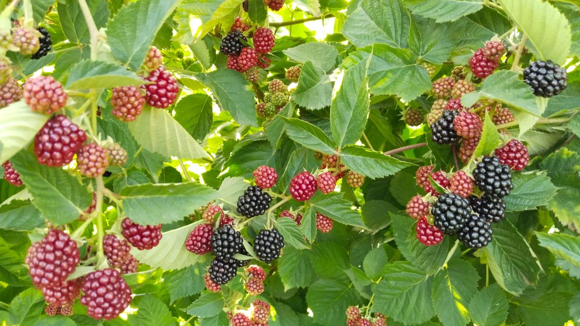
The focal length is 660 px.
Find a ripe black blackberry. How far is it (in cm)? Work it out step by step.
Position in the image: (546, 78)
Opposite edges: (524, 72), (567, 84)
Size in the image = sqrt((567 - 524)^2 + (84 - 72)^2) = 45 px
True size ≈ 2.4 cm
Distance = focal length * true size / size in the image = 660 * 2.4 / 45 = 35.2 cm
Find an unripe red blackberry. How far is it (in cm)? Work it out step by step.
Position in the image: (52, 259)
Opposite edges: (35, 285), (68, 235)
Size in the image = sqrt((68 - 35)^2 + (285 - 235)^2) = 60 px
True size ≈ 2.7 cm
Distance = focal length * true size / size in the image = 660 * 2.7 / 60 = 29.7 cm
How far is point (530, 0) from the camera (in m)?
0.356
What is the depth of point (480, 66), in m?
0.386
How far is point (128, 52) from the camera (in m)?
0.310
